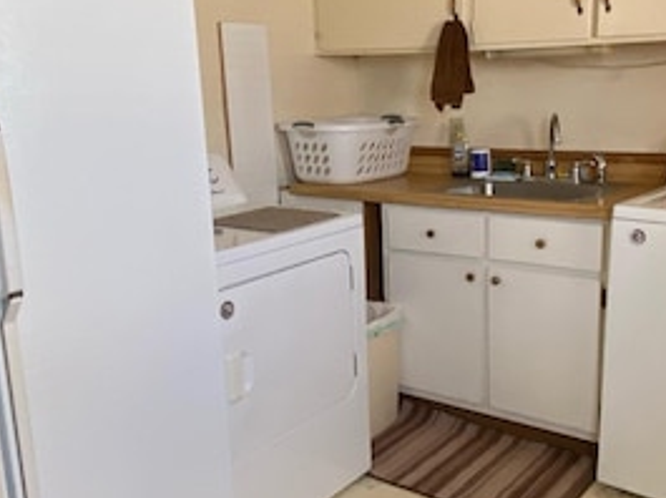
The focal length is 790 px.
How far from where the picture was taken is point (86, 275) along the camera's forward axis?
61.4 inches

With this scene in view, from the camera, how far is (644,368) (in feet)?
7.48

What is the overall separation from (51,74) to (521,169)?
208cm

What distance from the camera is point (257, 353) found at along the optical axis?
2.12 meters

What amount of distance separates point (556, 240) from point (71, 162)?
62.2 inches

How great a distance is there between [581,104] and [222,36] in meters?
1.38

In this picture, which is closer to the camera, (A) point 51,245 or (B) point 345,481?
(A) point 51,245

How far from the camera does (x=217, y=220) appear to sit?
2.47 meters

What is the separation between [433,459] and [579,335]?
659mm

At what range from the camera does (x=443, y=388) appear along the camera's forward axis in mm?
2931

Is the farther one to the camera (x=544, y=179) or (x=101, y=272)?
(x=544, y=179)

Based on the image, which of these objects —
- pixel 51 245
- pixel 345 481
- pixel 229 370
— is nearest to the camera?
pixel 51 245

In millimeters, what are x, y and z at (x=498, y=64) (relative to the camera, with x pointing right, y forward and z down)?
(675, 3152, -748)

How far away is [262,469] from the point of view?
220 cm

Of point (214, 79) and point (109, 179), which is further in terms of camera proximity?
point (214, 79)

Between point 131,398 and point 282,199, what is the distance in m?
1.64

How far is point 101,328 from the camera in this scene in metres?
1.60

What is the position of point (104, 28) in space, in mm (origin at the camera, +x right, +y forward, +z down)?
(-440, 1550, -426)

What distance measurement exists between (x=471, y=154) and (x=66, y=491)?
204 centimetres

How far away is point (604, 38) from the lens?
258 centimetres

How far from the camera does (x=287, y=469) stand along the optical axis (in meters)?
2.28

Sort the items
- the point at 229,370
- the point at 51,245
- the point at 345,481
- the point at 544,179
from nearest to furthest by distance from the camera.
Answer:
the point at 51,245 < the point at 229,370 < the point at 345,481 < the point at 544,179

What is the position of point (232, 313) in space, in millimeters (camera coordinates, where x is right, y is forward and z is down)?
(-253, 2021, 163)
